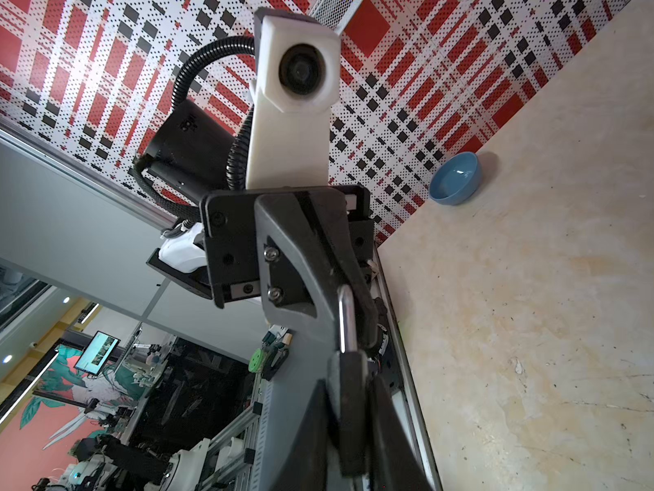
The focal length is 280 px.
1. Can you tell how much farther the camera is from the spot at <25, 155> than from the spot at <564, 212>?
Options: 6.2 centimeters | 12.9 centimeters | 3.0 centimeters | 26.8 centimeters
26.8 centimeters
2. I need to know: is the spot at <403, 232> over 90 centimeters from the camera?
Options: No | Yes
No
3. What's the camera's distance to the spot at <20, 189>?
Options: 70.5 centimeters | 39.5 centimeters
70.5 centimeters
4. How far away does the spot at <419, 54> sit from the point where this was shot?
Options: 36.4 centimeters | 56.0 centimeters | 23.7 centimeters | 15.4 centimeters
56.0 centimeters
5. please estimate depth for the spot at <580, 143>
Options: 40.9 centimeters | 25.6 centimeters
40.9 centimeters
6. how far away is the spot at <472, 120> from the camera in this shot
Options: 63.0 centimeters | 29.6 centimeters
63.0 centimeters
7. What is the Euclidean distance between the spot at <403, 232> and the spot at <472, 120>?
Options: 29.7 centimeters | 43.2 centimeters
29.7 centimeters
